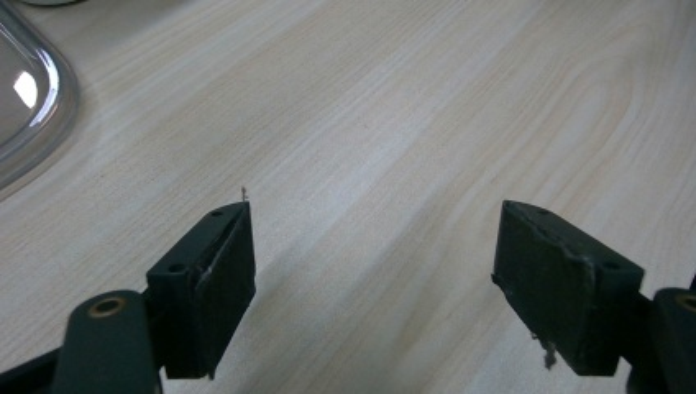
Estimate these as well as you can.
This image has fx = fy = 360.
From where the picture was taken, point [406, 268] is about 124 millimeters away.
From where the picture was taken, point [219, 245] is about 75 millimeters away.
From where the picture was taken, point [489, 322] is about 118 millimeters away.
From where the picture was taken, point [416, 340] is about 114 millimeters away.
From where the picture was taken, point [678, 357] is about 52 millimeters away.
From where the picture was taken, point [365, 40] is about 166 millimeters away.
